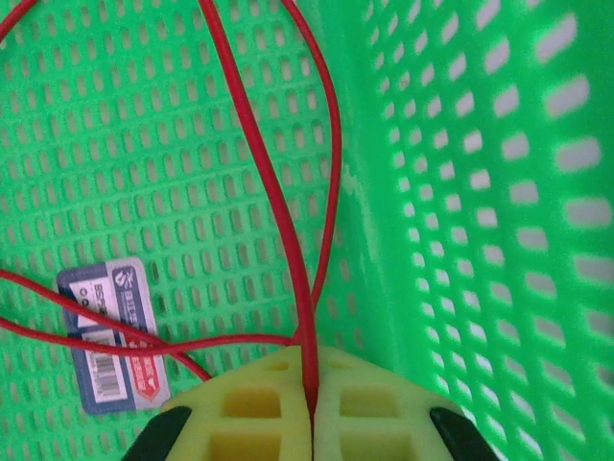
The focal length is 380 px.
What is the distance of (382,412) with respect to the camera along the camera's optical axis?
7.3 centimetres

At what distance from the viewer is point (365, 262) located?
0.124 metres

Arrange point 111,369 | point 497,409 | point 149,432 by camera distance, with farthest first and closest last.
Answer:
point 111,369
point 497,409
point 149,432

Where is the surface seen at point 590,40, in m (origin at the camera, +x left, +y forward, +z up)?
(-0.033, 0.043, 0.022)

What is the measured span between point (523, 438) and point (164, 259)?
0.375 feet

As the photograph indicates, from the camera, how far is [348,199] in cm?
12.4

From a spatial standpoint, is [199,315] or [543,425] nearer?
[543,425]

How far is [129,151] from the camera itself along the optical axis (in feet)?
0.436

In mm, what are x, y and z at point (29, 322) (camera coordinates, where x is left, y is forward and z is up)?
(103, 139, -34)

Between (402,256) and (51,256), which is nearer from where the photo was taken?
(402,256)

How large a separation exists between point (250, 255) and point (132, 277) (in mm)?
43

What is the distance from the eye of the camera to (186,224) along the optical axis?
13.2cm

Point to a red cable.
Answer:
(305, 336)

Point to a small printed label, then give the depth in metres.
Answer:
(110, 331), 0.134 metres

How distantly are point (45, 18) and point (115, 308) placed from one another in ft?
0.350

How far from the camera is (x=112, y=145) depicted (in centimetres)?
13.3

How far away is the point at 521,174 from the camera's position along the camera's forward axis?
0.192 feet

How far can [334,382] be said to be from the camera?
2.86 inches

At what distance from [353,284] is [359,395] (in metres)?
0.055
